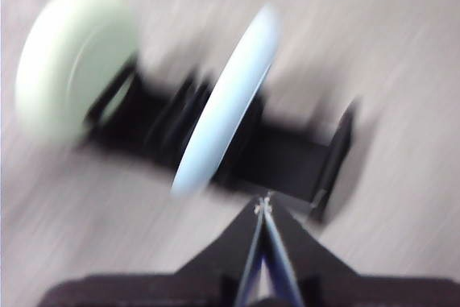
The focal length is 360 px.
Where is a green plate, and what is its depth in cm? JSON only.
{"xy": [73, 55], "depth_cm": 39.0}
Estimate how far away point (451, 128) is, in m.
0.442
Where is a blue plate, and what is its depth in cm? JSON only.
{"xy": [226, 103], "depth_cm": 29.3}
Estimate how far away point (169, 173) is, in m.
0.461
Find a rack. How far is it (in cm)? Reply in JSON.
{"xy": [290, 160], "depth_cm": 44.7}
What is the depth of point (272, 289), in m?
0.111
